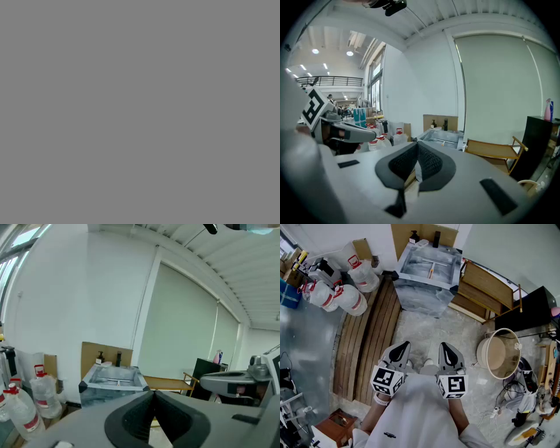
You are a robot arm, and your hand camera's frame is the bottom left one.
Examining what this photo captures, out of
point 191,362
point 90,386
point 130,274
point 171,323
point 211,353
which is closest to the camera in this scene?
point 90,386

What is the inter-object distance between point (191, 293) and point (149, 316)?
1.02 meters

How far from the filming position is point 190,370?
1539 mm

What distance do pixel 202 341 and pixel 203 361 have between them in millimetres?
714

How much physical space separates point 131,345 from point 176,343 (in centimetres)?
79.3

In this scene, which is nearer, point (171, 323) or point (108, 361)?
point (108, 361)

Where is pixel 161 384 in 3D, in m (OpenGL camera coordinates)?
(0.268, -0.592, -0.949)

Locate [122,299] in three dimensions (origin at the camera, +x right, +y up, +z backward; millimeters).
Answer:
(-221, 445, -1031)

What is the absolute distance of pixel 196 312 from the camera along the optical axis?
150.0 cm

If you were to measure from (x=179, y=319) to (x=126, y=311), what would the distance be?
90.2cm

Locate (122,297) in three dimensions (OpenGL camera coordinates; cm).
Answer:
(-21.5, 46.7, -103.1)

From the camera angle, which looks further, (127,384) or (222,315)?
(222,315)

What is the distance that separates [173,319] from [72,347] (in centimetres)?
147.1

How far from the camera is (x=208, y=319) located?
160.0 centimetres

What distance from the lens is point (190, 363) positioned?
1.52m

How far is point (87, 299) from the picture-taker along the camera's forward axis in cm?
94.0

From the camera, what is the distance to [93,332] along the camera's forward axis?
0.97m

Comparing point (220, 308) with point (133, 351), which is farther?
point (220, 308)

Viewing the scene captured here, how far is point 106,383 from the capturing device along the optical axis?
757mm

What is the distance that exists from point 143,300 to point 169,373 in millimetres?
1277

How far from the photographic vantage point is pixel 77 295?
906mm

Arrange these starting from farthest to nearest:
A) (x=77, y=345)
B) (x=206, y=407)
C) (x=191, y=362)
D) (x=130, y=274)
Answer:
(x=191, y=362) → (x=130, y=274) → (x=77, y=345) → (x=206, y=407)

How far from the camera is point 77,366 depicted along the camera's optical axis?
0.93m
